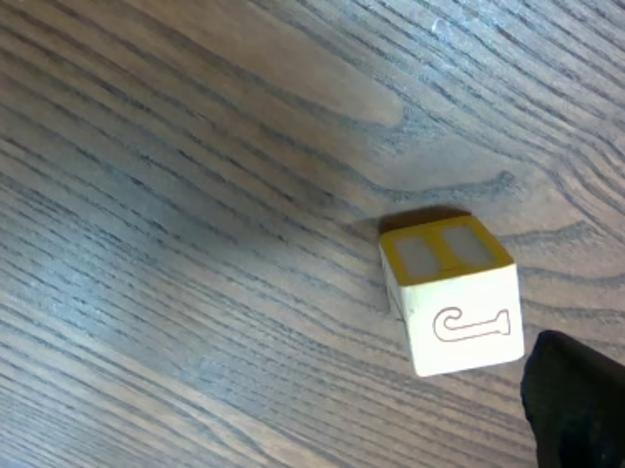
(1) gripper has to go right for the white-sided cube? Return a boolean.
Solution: True
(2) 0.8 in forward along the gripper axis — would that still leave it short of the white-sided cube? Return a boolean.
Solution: True
